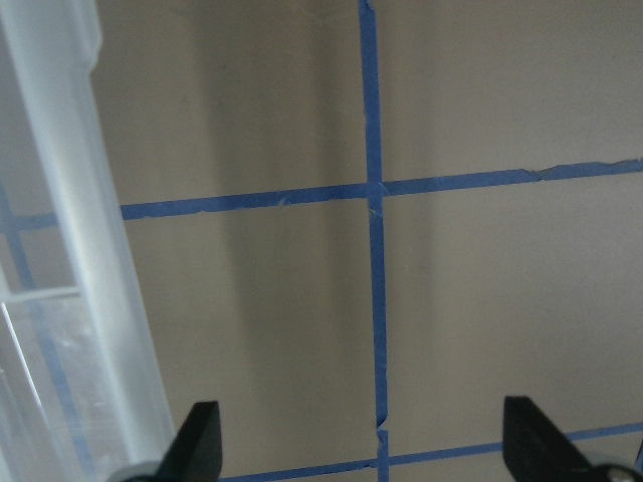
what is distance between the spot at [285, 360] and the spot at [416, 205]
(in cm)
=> 15.1 cm
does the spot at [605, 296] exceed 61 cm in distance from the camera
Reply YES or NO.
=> NO
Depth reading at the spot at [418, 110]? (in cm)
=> 29.4 cm
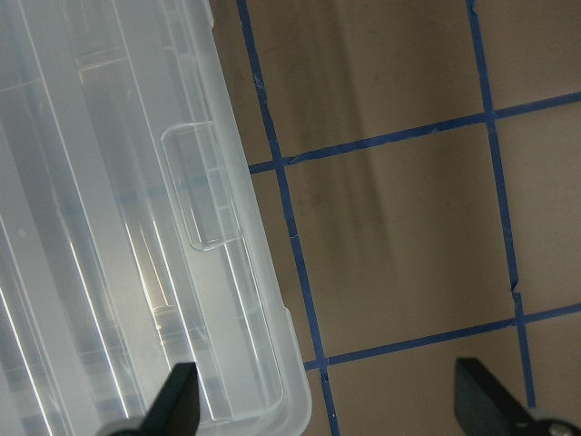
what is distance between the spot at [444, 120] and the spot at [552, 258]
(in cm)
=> 20.2 cm
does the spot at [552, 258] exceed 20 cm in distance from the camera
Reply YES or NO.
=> YES
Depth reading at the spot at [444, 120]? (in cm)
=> 45.8 cm
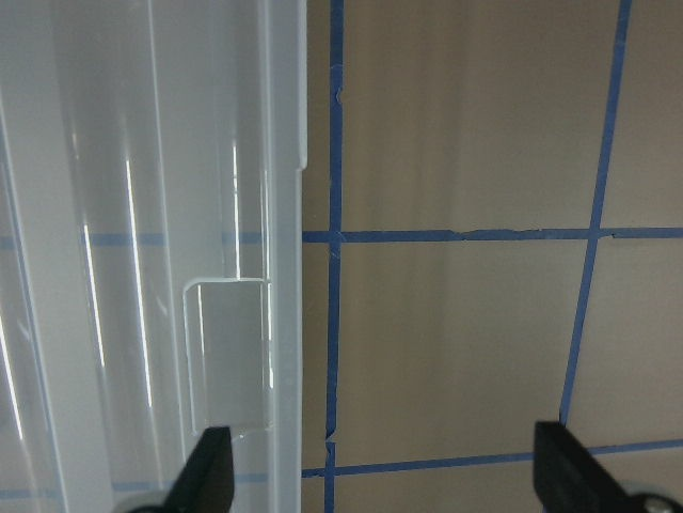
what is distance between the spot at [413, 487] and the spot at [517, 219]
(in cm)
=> 29.0 cm
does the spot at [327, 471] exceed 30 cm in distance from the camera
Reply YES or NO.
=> YES
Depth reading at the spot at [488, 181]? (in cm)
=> 42.3 cm
